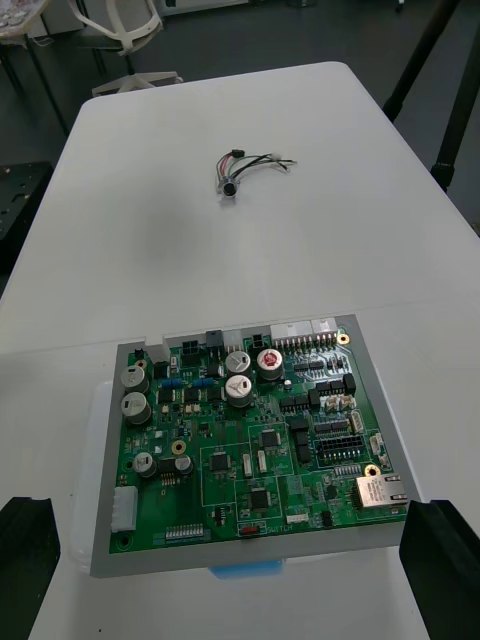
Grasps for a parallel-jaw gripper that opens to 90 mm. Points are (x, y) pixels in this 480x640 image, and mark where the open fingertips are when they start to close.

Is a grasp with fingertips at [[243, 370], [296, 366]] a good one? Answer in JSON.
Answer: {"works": false, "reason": "blocked"}

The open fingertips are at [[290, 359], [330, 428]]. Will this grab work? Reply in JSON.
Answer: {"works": false, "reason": "slips"}

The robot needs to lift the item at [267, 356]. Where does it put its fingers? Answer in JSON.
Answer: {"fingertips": [[270, 337], [277, 403]]}

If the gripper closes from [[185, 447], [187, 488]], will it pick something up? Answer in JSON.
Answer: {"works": true}

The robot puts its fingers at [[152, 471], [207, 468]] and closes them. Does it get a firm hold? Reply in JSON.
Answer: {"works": false, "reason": "blocked"}

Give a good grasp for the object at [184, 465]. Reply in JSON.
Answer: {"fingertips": [[179, 493], [180, 444]]}

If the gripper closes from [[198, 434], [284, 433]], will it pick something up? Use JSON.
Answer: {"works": false, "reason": "misses"}

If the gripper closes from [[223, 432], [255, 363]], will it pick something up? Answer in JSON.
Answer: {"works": false, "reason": "blocked"}

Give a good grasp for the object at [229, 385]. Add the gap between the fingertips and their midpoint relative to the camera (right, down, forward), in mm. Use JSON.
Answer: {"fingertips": [[212, 397], [268, 394]], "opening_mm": 39, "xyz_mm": [4, 52, 274]}

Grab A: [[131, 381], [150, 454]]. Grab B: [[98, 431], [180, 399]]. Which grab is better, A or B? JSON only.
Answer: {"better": "B", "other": "blocked"}

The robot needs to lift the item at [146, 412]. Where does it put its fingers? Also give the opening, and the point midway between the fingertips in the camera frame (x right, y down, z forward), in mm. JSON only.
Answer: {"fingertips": [[117, 415], [161, 409]], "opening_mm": 31, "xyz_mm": [-66, 64, 275]}

